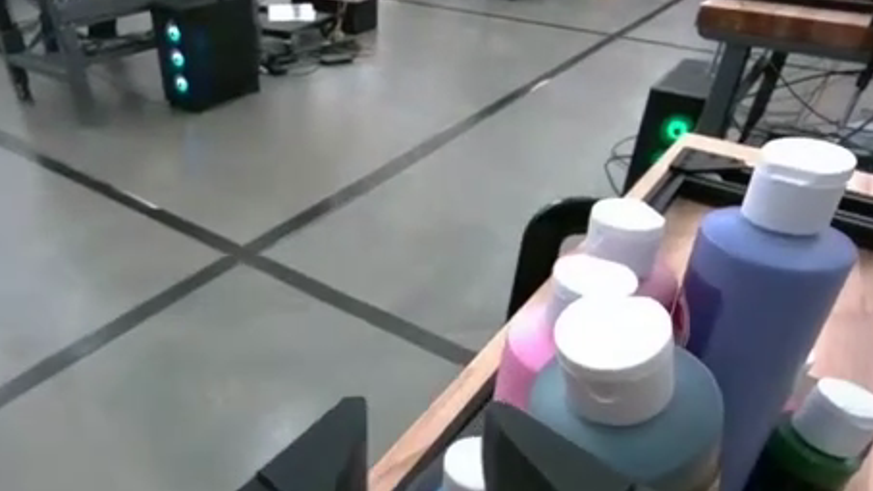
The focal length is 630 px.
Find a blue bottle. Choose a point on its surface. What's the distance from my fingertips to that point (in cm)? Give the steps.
Where the fingertips would meet: at (428, 439), depth ≈ 11.0 cm
Blue bottle: at (771, 264), depth ≈ 20.5 cm
Ahead = object depth - fingertip depth = 20.5 - 11.0 = 9.5 cm
Right of the fingertips ≈ 12.3 cm
Down from the fingertips ≈ -4.1 cm
Straight-line distance = sqrt(ahead^2 + right^2 + down^2) = sqrt(9.5^2 + 12.3^2 + (-4.1)^2) = 16.1 cm
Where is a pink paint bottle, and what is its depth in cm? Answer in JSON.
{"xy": [625, 232], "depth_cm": 23.0}
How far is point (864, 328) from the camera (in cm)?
45.7
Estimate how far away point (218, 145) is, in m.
2.825
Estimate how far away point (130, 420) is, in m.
1.504
